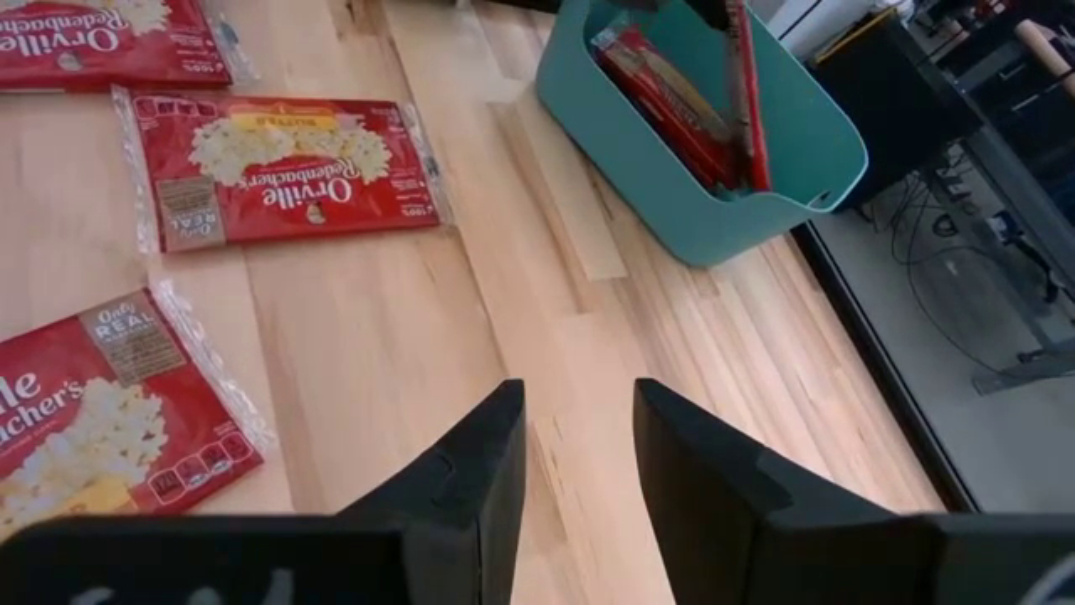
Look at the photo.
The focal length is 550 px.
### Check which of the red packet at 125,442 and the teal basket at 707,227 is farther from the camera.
teal basket

